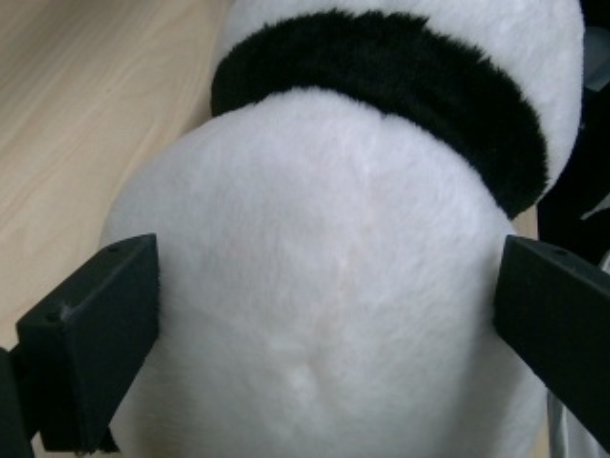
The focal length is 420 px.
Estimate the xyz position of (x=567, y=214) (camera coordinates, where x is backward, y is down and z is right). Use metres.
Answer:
(-0.472, -0.016, 0.294)

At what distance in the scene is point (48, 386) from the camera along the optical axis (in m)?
0.059

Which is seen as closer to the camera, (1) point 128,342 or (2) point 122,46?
(1) point 128,342

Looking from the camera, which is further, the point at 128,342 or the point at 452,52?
the point at 452,52

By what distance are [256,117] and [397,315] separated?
2.17 inches

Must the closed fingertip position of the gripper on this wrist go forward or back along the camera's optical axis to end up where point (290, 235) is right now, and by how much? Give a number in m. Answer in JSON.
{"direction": "back", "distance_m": 0.024}

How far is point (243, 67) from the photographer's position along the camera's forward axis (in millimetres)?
138

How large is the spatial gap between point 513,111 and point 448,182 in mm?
44

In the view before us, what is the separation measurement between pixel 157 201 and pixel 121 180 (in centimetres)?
13.2

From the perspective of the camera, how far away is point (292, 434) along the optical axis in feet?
0.278

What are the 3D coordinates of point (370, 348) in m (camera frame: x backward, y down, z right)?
(-0.085, 0.024, 0.013)

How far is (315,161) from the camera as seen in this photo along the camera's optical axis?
97 millimetres

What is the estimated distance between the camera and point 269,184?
0.095 metres

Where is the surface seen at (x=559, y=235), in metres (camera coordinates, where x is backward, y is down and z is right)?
(-0.409, 0.006, 0.248)

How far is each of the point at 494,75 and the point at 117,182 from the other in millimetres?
175

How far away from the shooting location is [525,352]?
0.271 feet

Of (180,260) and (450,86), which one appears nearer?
(180,260)

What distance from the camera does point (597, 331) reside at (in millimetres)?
68

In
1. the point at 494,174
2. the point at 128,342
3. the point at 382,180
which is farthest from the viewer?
the point at 494,174

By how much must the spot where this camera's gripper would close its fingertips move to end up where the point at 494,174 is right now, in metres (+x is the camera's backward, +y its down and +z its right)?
(-0.010, -0.024, 0.050)

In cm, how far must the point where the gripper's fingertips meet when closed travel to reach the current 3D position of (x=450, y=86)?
5.8

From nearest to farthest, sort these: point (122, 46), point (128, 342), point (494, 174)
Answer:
point (128, 342) → point (494, 174) → point (122, 46)

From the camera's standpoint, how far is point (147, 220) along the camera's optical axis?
92 mm

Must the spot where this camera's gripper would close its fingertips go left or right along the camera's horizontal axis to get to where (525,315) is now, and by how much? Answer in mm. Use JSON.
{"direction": "right", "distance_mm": 37}

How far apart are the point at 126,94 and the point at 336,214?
0.195 metres

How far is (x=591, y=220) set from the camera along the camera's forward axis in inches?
15.64

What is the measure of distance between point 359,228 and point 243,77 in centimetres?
7.7
